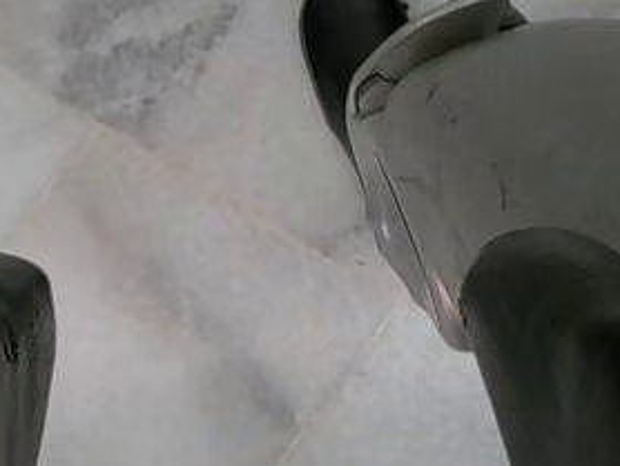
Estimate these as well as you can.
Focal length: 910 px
[INFO] the spot at <279, 413> camera distance: 67 centimeters.
[INFO] lens-to-spot at <244, 391> distance: 67 centimeters.
[INFO] the spot at <105, 30> distance from viewpoint: 60 centimeters.
